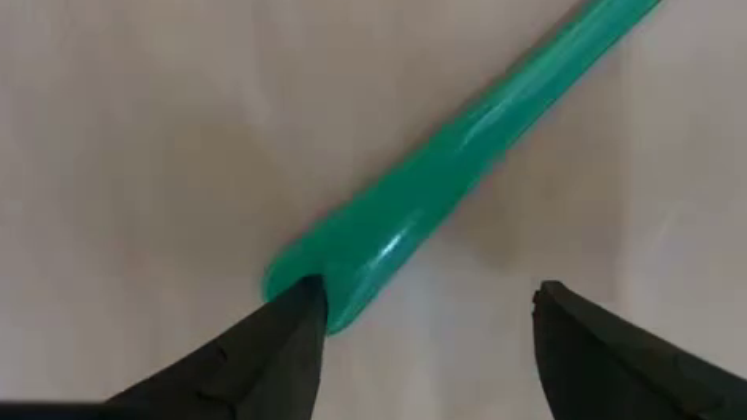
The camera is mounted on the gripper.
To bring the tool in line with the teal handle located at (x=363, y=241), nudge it left.
